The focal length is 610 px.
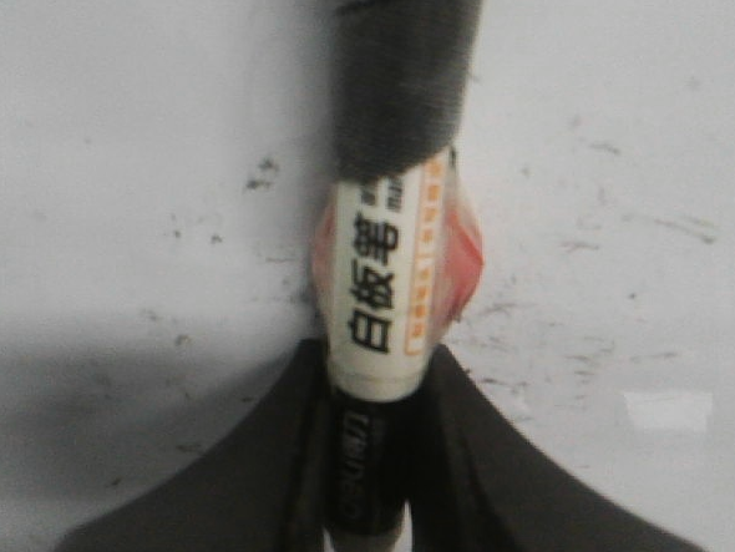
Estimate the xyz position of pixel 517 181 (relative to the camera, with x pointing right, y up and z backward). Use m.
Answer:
(0.026, 0.017, -0.106)

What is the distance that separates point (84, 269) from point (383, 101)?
0.072 metres

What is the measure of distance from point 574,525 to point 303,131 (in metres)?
0.072

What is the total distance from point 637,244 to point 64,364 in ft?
0.377

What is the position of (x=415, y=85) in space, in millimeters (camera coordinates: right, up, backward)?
(6, 24, -77)

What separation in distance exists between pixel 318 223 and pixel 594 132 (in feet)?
0.165

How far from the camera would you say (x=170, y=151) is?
0.107m

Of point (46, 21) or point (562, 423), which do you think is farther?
point (562, 423)

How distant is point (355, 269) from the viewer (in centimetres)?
8.8

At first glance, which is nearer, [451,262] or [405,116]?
[405,116]

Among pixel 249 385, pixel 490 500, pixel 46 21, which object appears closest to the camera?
pixel 490 500

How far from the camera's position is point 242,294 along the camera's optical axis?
0.390 feet

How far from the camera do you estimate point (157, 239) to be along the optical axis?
0.375 ft

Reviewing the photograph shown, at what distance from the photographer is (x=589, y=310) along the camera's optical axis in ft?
0.384

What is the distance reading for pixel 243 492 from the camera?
6.9cm

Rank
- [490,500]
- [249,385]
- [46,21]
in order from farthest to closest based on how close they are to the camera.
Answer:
[249,385]
[46,21]
[490,500]

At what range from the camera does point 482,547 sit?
0.066 metres

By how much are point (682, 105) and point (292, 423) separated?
0.080 meters

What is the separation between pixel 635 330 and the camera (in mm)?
119

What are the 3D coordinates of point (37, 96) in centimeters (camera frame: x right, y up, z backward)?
(-5.6, 3.0, -10.3)

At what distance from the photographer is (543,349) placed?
12.1 centimetres

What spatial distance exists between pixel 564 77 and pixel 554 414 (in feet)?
0.225

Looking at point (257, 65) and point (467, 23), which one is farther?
point (257, 65)
